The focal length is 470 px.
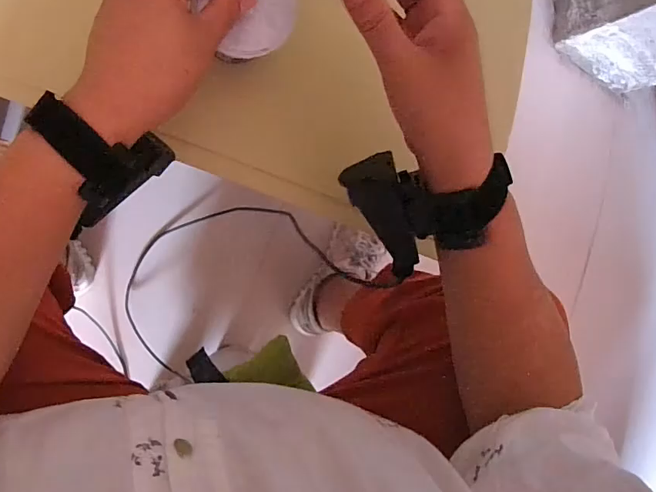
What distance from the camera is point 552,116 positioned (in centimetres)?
98.6

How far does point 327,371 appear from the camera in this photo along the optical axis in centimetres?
83.4

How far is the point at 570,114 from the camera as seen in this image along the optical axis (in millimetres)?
1016

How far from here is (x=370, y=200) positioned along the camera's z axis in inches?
12.23

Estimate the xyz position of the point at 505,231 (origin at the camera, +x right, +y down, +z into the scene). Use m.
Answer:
(0.111, -0.006, 0.278)

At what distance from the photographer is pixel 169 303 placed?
2.454ft

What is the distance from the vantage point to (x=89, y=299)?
0.700 m

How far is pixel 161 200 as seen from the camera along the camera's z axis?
73.3cm

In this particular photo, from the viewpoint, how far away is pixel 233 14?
259 millimetres

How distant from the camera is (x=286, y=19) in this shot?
293 millimetres

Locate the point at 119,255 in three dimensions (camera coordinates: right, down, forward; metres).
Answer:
(-0.339, 0.019, 0.724)
